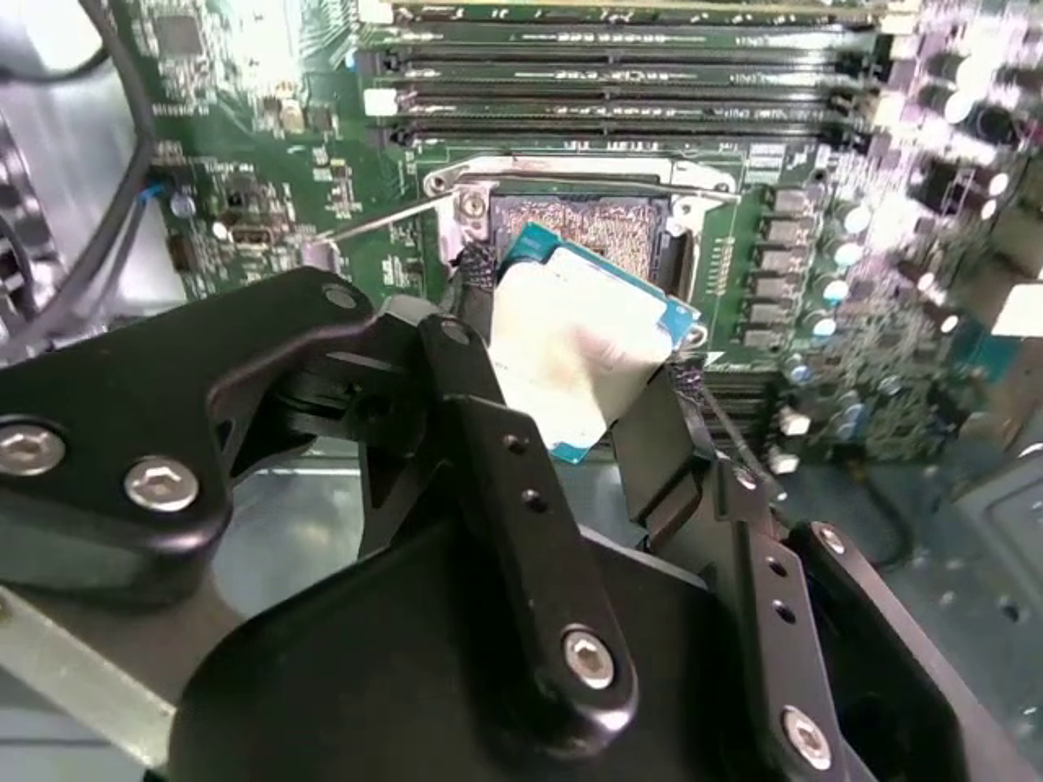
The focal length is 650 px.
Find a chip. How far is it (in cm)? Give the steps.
Location: (180, 36)
Opposite edges: (157, 35), (201, 35)
Apparent span = 201 - 157 = 44 px
True span ≈ 1.3 cm
Distance from the camera = focal length · true span / apparent span = 650 · 1.3 / 44 = 19.2 cm
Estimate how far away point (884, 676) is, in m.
0.09
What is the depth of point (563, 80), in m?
0.19
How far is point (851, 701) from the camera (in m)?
0.09
